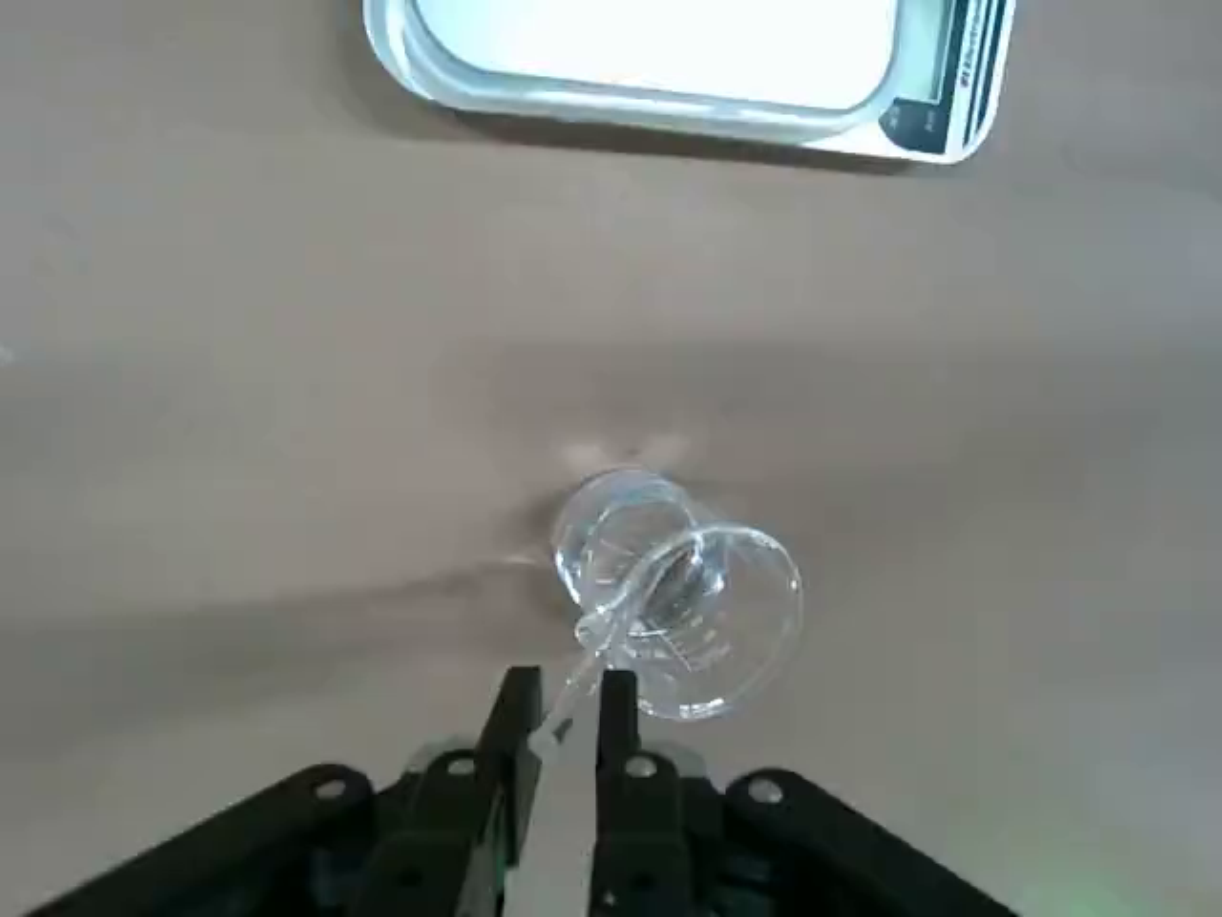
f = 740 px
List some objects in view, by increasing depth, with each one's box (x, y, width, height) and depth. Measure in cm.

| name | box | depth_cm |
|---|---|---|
| white digital scale | [365, 0, 651, 164] | 21.8 |
| clear glass beaker | [548, 468, 256, 258] | 25.7 |

